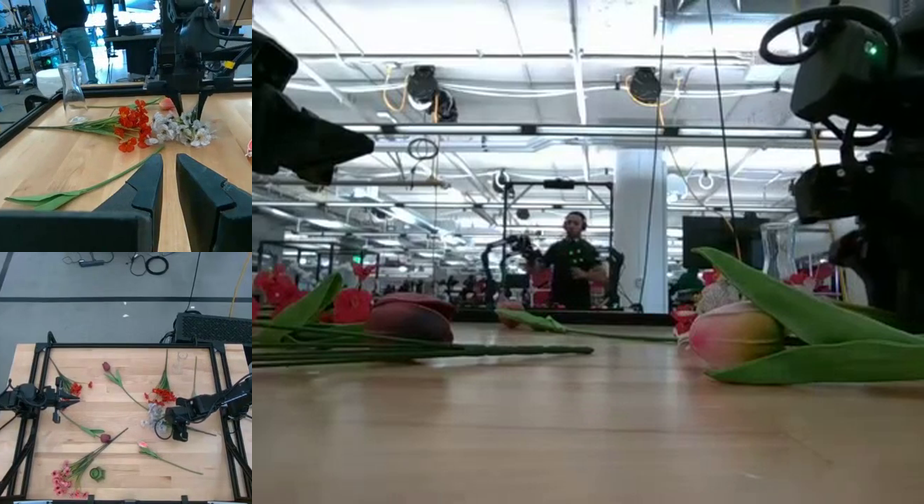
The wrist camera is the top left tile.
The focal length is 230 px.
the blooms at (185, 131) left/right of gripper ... right
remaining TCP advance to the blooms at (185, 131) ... 32.9 cm
